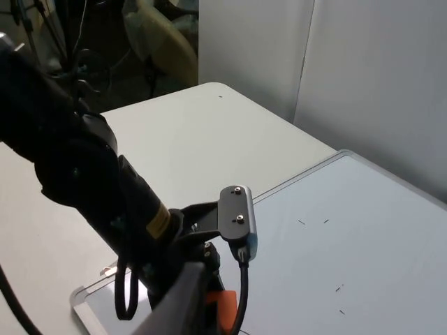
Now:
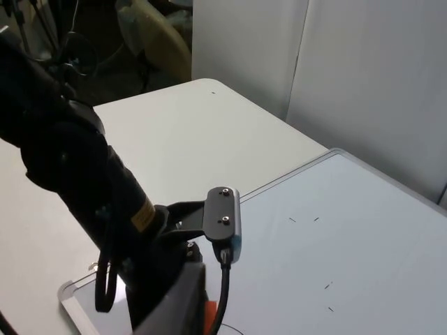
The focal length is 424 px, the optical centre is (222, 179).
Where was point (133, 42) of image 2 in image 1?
[140, 47]
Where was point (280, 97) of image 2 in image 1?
[287, 99]
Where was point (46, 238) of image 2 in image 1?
[57, 244]
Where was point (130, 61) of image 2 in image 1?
[138, 66]
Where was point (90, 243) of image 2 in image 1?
[103, 250]
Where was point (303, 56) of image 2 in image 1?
[309, 58]
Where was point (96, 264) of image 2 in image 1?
[108, 269]
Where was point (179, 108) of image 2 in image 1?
[187, 112]
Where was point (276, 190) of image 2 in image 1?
[285, 192]
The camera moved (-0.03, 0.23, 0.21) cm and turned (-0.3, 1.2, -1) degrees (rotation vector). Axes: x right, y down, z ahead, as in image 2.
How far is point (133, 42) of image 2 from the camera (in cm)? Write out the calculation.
In image 1: (140, 47)
Lens distortion: small
Corrected for the turn = (140, 47) rotated by (0.3, -1.2, 1) degrees = (133, 42)
Disparity in x = 133 − 133 = 0 px, too small to triangulate
Depth by eye ≈ 213.8 cm
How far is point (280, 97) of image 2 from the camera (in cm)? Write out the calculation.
In image 1: (287, 99)
Lens distortion: small
Corrected for the turn = (287, 99) rotated by (0.3, -1.2, 1) degrees = (279, 98)
Disparity in x = 279 − 280 = -1 px, too small to triangulate
Depth by eye ≈ 102.6 cm
